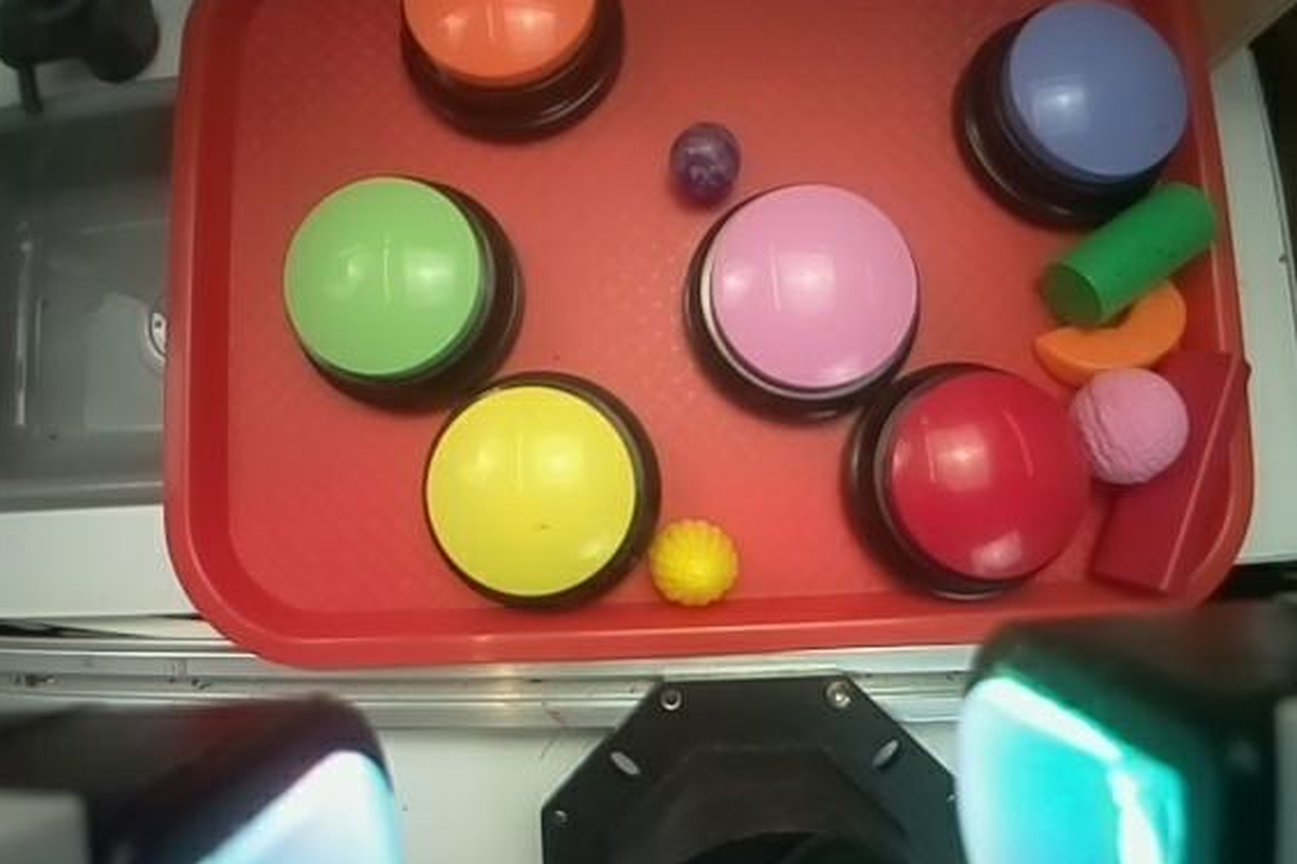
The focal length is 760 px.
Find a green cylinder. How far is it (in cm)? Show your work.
Location: (1129, 254)
Endpoints: (1051, 312), (1209, 200)
Span in the image = sqrt((1209 - 1051)**2 + (312 - 200)**2) = 194 px
Actual span ~ 6.8 cm
Distance from the camera = focal length * actual span / span in the image = 760 * 6.8 / 194 = 26.6 cm
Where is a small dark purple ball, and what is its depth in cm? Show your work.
Location: (708, 160)
Endpoints: (704, 123), (704, 208)
Span in the image = 208 - 123 = 85 px
Actual span ~ 2.9 cm
Distance from the camera = focal length * actual span / span in the image = 760 * 2.9 / 85 = 25.9 cm
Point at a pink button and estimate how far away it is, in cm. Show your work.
Location: (807, 293)
Endpoints: (730, 214), (890, 374)
Span in the image = sqrt((890 - 730)**2 + (374 - 214)**2) = 226 px
Actual span ~ 7.7 cm
Distance from the camera = focal length * actual span / span in the image = 760 * 7.7 / 226 = 25.9 cm
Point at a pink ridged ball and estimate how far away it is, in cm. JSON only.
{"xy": [1129, 427], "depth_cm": 25.8}
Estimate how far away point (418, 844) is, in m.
0.273
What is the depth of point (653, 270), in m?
0.286
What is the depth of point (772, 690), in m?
0.263
